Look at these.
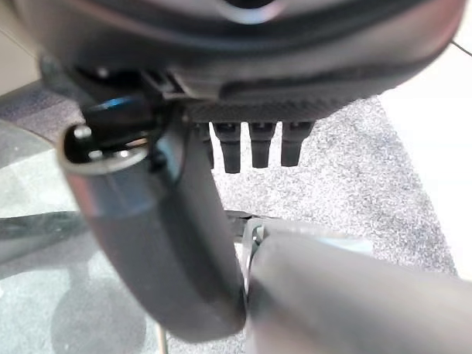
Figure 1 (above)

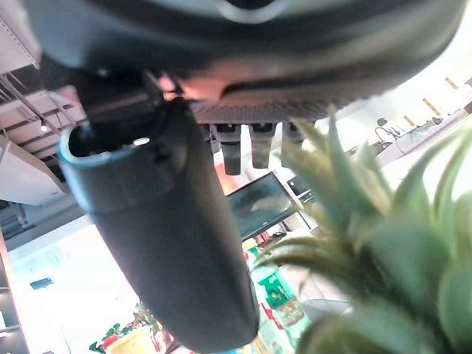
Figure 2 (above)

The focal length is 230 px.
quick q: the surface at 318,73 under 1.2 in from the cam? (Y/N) N
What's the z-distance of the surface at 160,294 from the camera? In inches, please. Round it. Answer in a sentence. The camera is 3 in from the surface at 160,294.
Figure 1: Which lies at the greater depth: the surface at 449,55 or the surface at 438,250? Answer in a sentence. The surface at 449,55 is the farther one.
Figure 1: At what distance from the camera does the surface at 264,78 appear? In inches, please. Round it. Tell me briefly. Around 2 in.
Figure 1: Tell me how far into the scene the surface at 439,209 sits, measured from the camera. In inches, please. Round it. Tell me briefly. Looks like 17 in.
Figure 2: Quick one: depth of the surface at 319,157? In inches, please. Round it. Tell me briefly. Around 4 in.
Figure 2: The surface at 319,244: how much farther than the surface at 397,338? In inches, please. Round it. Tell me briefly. 1 in behind.
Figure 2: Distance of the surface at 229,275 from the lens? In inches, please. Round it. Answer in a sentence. That's 3 in.
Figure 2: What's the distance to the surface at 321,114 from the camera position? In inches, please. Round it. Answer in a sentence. I'd say 3 in.
